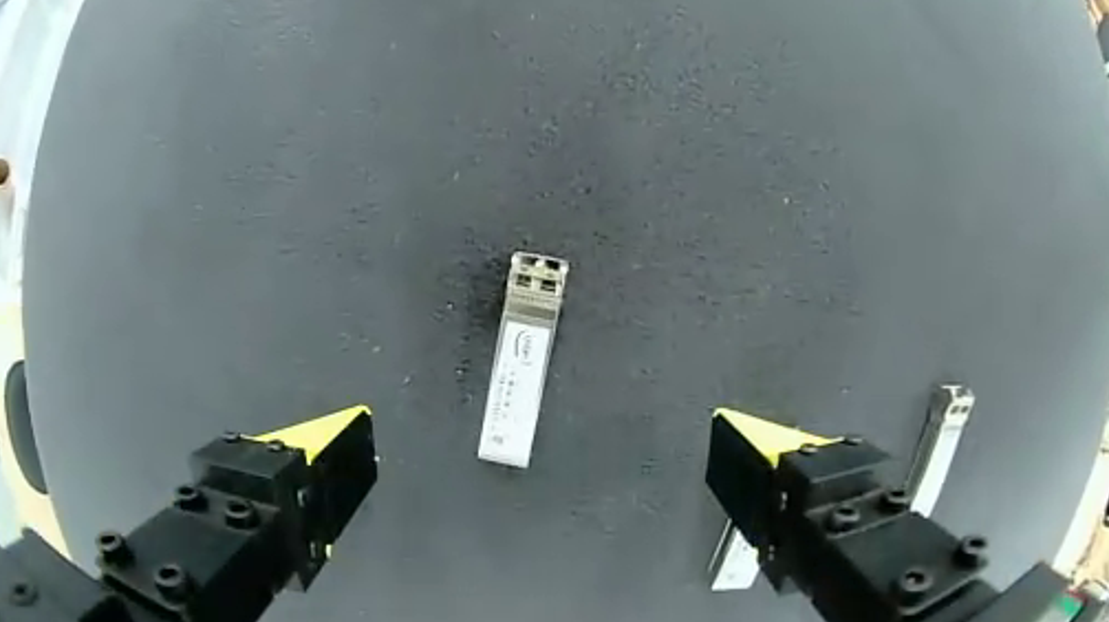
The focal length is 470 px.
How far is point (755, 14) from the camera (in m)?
0.125
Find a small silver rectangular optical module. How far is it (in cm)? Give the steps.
Pixel: (523, 393)
Endpoints: (493, 355), (548, 364)
Span in pixels = sqrt((548 - 493)**2 + (364 - 355)**2) = 56 px
Real span ~ 1.4 cm
Depth = focal length * real span / span in pixels = 470 * 1.4 / 56 = 11.8 cm
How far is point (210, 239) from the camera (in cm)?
13.2
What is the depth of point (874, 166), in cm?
11.9
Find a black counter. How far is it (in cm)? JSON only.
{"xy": [739, 148], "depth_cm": 12.3}
